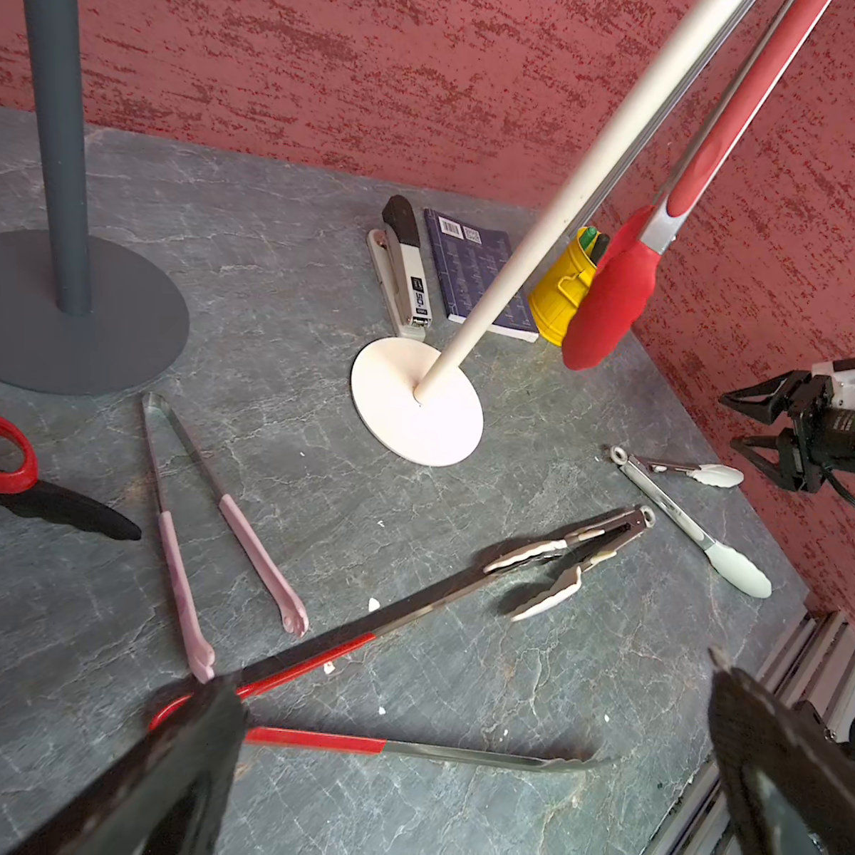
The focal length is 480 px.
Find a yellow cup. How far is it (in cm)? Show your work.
Pixel: (560, 292)
Endpoints: (539, 331), (581, 248)
Size in the image = sqrt((581 - 539)^2 + (331 - 248)^2) = 93 px
Physical size ≈ 11.2 cm
Depth = focal length * physical size / size in the image = 480 * 11.2 / 93 = 57.8 cm
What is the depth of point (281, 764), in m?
0.271
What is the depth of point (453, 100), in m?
0.598
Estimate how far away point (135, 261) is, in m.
0.384
